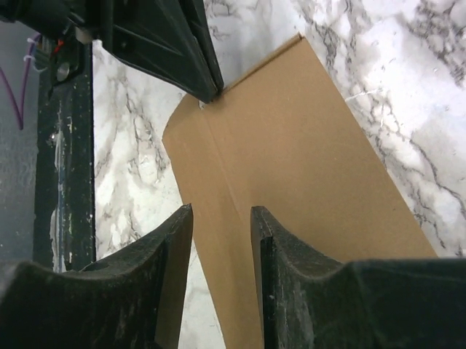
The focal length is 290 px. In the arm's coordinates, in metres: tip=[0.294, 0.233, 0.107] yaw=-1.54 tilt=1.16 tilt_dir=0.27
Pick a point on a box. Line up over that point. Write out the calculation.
Box: pixel (280, 145)
Going straight down, the gripper lands at: (281, 220)
Gap right in the image: about 0.020 m
Gap up in the image: about 0.045 m
Image right, in the arm's axes = (cos(yaw), sin(yaw)) = (cos(-1.54), sin(-1.54)) = (0.031, -1.000)
Image up, in the arm's axes = (-sin(yaw), cos(yaw)) = (1.000, 0.031)
Move = gap right * image right + gap up * image up = 0.020 * (0.031, -1.000) + 0.045 * (1.000, 0.031) = (0.046, -0.019) m
Target = tip + move = (0.294, 0.233) + (0.046, -0.019) = (0.340, 0.214) m
Distance to move = sqrt(0.046^2 + (-0.019)^2) = 0.050 m
Already lined up (within 0.02 m)? 0.050 >= 0.02, so no
